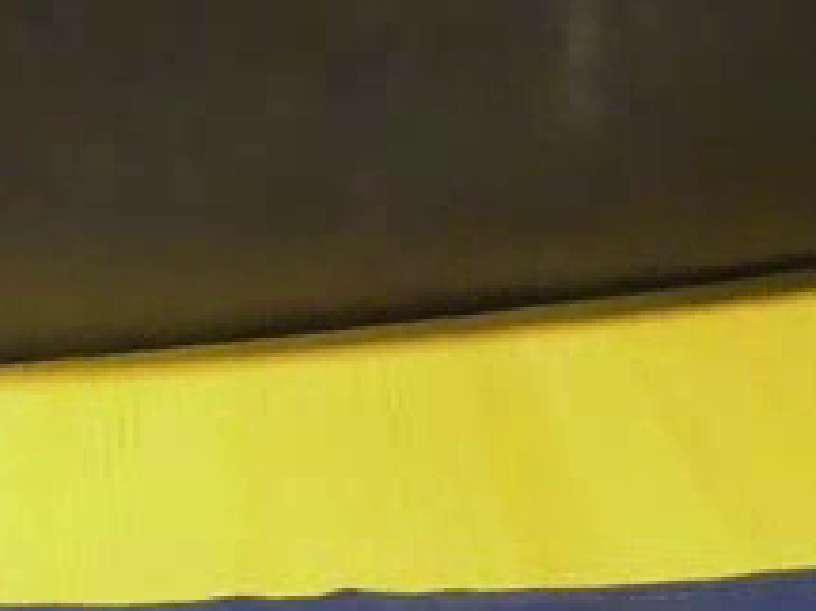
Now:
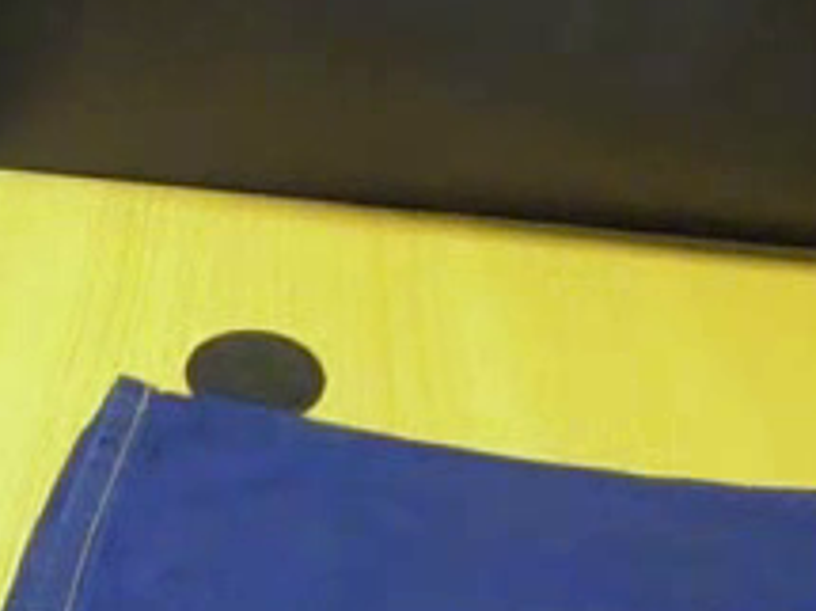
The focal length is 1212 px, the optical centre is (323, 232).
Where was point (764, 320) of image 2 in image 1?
[285, 419]
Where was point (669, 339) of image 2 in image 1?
[164, 460]
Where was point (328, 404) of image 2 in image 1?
out of view
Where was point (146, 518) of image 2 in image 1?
out of view
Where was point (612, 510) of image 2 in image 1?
out of view
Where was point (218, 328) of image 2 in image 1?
out of view
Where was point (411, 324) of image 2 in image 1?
out of view
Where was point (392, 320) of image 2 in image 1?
out of view
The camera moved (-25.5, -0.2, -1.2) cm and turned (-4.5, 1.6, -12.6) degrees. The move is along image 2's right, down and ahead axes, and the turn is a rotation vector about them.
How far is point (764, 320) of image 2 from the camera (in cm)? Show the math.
Match in image 1: (285, 419)
Lens distortion: too large to triangulate
Estimated depth ≈ 54.6 cm
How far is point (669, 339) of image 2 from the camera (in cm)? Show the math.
Match in image 1: (164, 460)
Lens distortion: too large to triangulate
Estimated depth ≈ 52.5 cm
